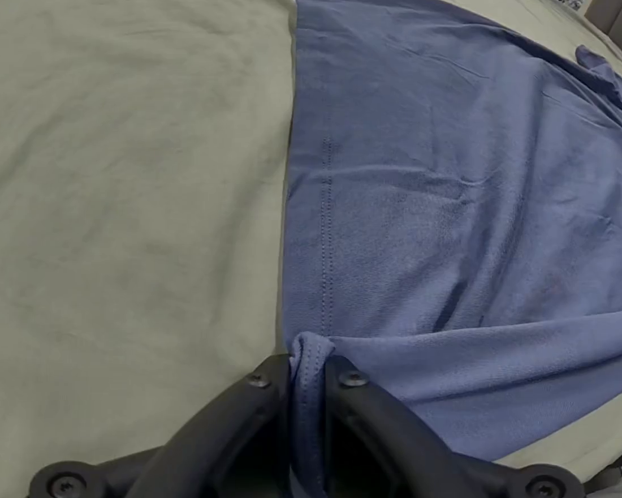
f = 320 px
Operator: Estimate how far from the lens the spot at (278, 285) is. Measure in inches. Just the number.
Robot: 5
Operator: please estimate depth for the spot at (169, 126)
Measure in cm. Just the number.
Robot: 15
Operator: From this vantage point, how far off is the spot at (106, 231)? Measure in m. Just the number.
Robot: 0.12
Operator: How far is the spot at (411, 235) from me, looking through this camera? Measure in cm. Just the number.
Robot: 14
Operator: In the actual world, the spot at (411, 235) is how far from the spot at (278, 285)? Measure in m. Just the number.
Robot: 0.06
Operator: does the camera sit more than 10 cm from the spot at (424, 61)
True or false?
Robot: True.
